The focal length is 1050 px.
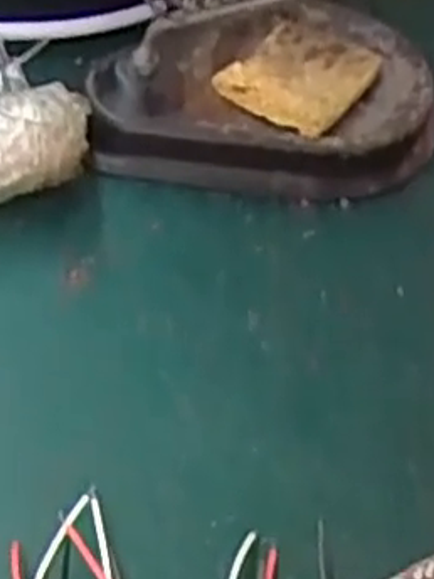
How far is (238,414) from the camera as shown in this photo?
265mm

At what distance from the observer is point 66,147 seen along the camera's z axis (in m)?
0.289

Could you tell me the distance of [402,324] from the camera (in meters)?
0.293

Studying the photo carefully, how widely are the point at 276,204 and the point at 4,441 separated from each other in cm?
11.4

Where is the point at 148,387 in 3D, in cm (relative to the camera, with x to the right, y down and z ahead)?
(-1.7, 2.5, 26.6)

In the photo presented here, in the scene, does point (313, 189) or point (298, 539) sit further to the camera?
point (313, 189)

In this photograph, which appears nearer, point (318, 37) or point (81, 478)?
point (81, 478)

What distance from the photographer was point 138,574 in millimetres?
228

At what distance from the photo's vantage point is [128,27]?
34.7 centimetres

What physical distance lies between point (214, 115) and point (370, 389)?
9.4cm

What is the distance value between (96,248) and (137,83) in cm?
5.1

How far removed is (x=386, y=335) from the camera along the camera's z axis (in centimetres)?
29.0

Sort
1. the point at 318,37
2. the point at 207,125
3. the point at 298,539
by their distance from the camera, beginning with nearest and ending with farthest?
the point at 298,539 → the point at 207,125 → the point at 318,37

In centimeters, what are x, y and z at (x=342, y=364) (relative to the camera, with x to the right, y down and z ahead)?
(3.3, 2.0, 28.1)

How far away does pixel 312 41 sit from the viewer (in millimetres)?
342

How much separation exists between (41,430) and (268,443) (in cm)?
5.6

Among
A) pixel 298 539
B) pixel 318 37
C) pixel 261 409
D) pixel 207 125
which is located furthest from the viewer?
pixel 318 37

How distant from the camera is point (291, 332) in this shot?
0.933 feet

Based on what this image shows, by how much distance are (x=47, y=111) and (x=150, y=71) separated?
3.9 centimetres

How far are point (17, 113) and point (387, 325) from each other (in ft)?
0.375

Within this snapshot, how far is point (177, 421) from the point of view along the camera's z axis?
261 mm

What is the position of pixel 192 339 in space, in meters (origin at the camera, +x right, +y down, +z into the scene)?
(-0.006, 0.013, 0.278)

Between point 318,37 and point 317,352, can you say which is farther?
point 318,37
